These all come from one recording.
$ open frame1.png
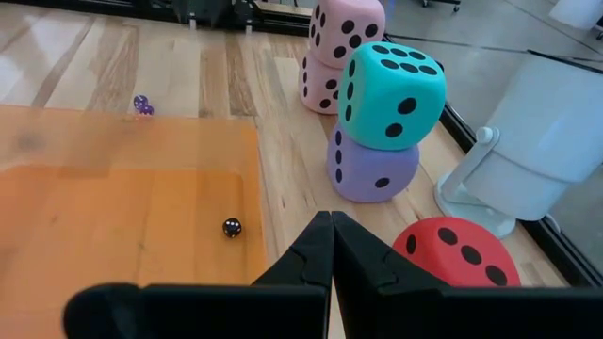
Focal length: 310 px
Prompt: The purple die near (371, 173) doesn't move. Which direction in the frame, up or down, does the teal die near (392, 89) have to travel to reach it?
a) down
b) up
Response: a

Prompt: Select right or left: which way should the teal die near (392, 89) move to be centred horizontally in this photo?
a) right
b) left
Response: b

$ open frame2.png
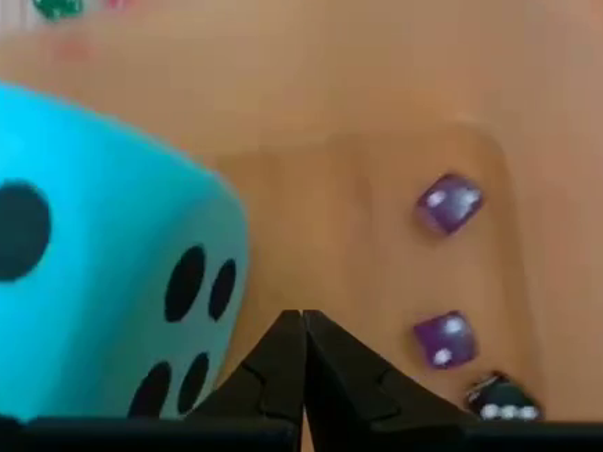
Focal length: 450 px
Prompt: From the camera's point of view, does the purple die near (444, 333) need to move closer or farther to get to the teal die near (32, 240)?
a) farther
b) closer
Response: b

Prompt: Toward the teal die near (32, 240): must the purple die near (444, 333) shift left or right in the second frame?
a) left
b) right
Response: a

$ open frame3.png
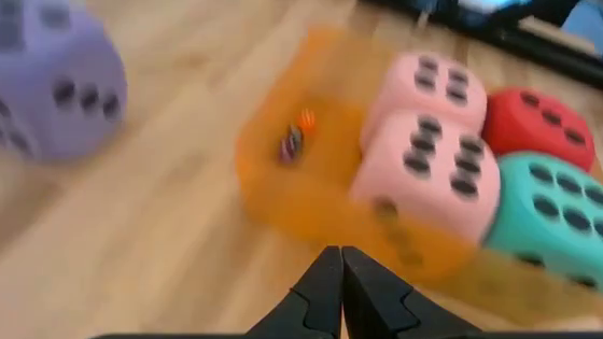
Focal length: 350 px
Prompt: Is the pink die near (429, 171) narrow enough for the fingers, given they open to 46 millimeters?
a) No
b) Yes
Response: a

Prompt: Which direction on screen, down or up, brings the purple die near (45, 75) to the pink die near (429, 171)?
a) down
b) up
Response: a

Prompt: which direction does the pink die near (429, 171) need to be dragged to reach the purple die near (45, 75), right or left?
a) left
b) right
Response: a

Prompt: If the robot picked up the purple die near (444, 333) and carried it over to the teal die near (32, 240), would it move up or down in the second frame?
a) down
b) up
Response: b

